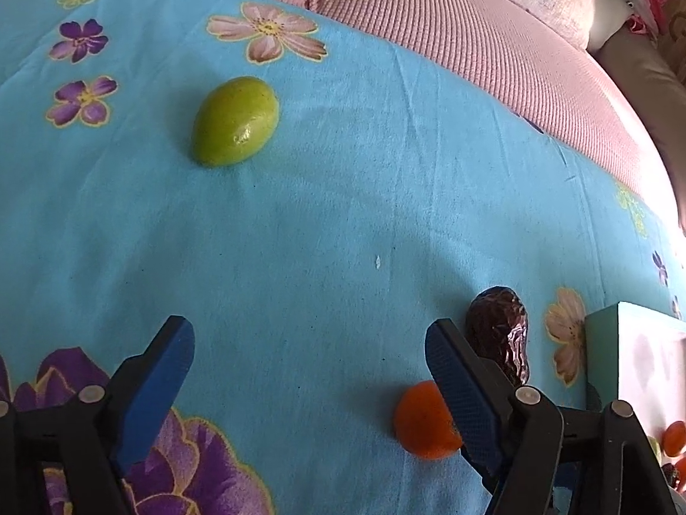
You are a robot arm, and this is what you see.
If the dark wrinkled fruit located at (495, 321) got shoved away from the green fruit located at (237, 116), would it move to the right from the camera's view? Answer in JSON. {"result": "yes"}
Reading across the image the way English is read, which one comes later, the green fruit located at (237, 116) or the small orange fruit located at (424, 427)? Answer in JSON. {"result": "the small orange fruit"}
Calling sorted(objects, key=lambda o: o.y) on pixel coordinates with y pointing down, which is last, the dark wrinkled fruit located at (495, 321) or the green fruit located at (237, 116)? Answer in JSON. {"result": "the dark wrinkled fruit"}
